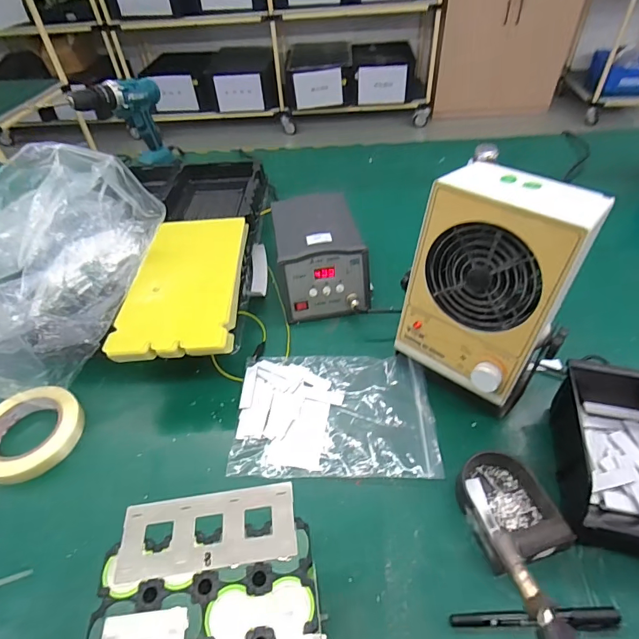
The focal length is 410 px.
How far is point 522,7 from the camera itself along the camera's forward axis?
2068 millimetres

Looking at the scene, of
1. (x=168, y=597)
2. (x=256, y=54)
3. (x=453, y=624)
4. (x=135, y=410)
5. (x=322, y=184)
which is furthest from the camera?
(x=256, y=54)

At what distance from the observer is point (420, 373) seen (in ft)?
1.723

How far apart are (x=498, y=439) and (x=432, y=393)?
0.288 ft

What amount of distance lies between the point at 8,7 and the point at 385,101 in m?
1.737

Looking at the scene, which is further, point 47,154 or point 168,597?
point 47,154

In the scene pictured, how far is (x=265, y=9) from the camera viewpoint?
2.124 meters

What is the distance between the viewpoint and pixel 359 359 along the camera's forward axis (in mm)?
556

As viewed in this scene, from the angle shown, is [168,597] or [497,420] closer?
[168,597]

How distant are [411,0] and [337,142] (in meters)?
0.781

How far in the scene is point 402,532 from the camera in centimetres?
40.8

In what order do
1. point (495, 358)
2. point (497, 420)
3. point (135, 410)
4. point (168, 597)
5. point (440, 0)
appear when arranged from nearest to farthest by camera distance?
point (168, 597)
point (495, 358)
point (497, 420)
point (135, 410)
point (440, 0)

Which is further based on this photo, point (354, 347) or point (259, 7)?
point (259, 7)

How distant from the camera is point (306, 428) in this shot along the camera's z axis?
19.23 inches

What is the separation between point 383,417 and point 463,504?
122mm

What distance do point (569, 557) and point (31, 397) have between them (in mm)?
607

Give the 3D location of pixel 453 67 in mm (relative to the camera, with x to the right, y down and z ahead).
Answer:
(750, -1408, 2311)

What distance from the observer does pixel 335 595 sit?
37.3 cm

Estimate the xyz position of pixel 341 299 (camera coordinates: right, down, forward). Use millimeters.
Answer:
(33, -29, 607)

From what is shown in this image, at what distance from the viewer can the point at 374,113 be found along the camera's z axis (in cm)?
244.0

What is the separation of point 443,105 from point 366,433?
249.0 cm

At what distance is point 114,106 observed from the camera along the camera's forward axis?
819mm

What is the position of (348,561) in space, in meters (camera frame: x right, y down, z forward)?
(0.028, 0.229, 0.393)
